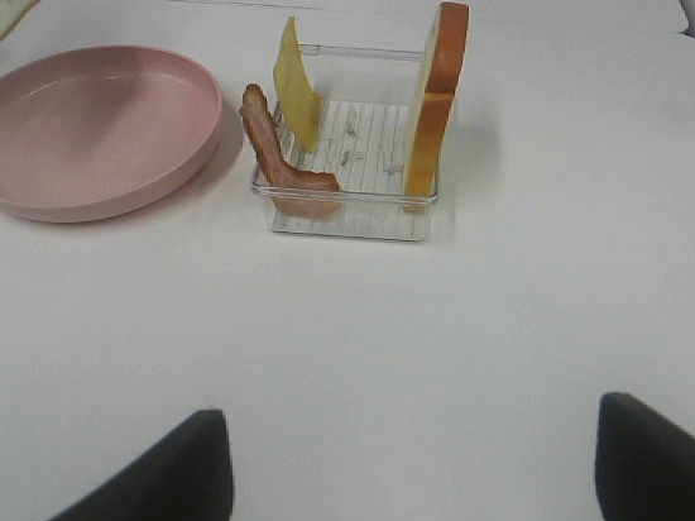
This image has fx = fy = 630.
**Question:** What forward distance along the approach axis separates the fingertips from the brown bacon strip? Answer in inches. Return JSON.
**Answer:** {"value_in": 13.8}

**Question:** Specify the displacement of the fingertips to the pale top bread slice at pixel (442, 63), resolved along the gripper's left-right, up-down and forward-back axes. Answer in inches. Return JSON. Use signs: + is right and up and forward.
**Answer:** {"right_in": 1.3, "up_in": 2.2, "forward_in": 13.0}

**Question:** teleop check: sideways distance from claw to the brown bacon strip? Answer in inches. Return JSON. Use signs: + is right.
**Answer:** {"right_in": -3.7}

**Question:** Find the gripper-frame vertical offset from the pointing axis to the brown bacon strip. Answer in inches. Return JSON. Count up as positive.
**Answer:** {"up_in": 0.6}

